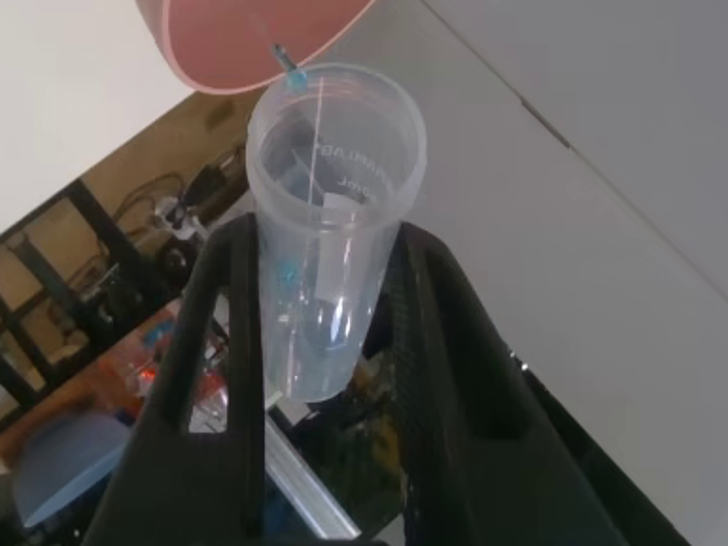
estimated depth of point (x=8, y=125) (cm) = 28.3
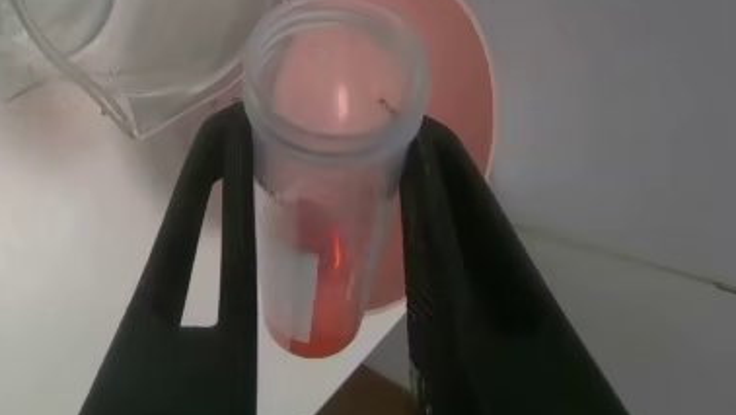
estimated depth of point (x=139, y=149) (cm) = 26.3
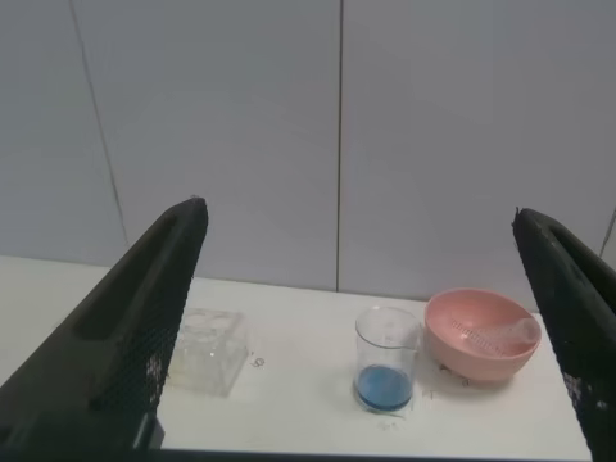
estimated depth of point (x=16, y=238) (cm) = 86.7
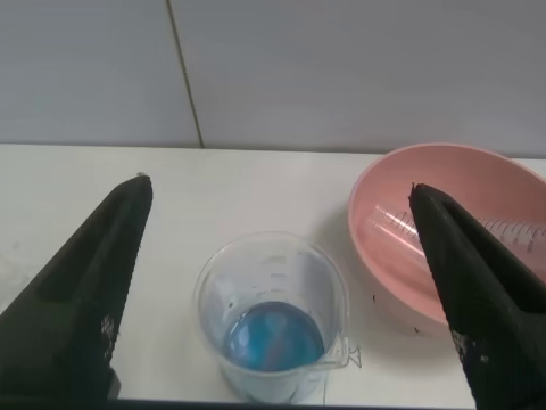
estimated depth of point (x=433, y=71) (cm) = 32.0
